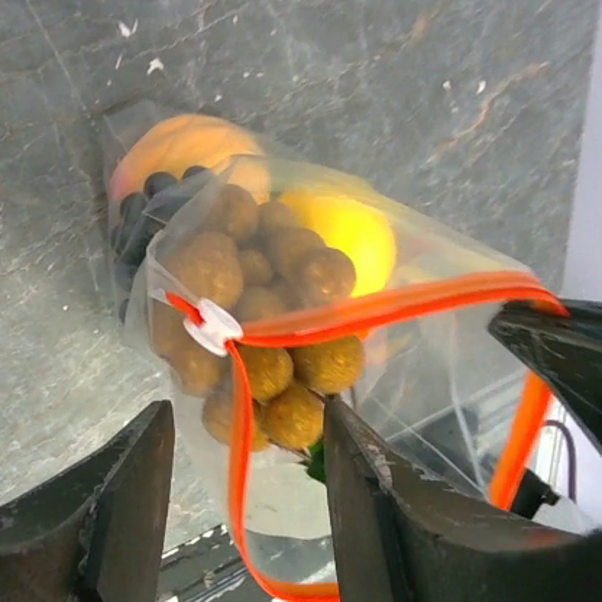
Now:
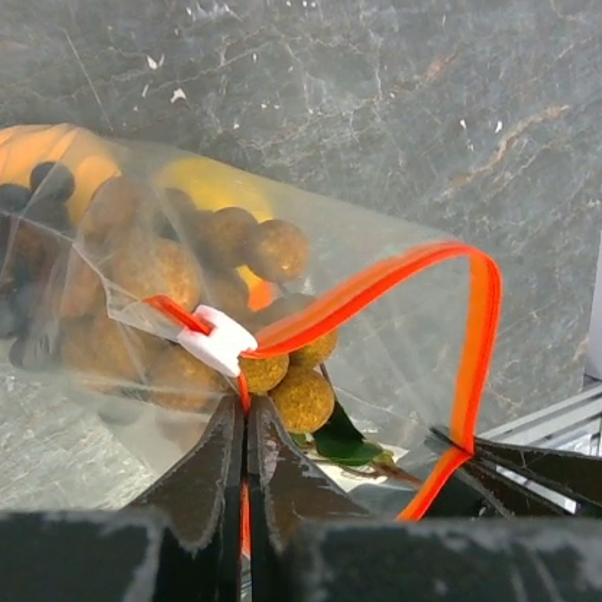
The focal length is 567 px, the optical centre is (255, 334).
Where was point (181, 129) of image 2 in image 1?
[159, 103]
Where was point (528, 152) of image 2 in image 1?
[509, 113]
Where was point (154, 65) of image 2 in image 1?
[127, 33]
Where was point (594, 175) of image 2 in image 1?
[569, 134]
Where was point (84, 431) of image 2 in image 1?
[74, 436]
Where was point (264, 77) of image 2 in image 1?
[245, 42]
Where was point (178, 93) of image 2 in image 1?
[155, 63]
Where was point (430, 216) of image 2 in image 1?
[415, 184]
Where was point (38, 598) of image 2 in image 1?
on the gripper
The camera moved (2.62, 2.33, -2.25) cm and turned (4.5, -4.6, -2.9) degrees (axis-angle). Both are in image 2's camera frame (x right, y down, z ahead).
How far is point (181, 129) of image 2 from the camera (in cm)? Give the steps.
In image 1: (159, 103)
Lens distortion: small
Corrected for the turn = (159, 103) rotated by (-4.5, 4.6, 2.9) degrees = (218, 152)
Shift in x = 218 − 181 = 37 px
Pixels from centre = 218 − 255 = -37 px
Depth = (focal length × move right − pixels from centre × move ahead) / shift = (567 × 2.62 − (-37) × (-2.25)) / 37 = (1485.54 − 83.25) / 37 = 1402.29 / 37 = 37.9 cm
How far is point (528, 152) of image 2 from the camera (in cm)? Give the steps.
In image 1: (509, 113)
Lens distortion: small
Corrected for the turn = (509, 113) rotated by (-4.5, 4.6, 2.9) degrees = (568, 169)
Shift in x = 568 − 528 = 40 px
Pixels from centre = 568 − 255 = 313 px
Depth = (focal length × move right − pixels from centre × move ahead) / shift = (567 × 2.62 − 313 × (-2.25)) / 40 = (1485.54 − (-704.25)) / 40 = 2189.79 / 40 = 54.7 cm
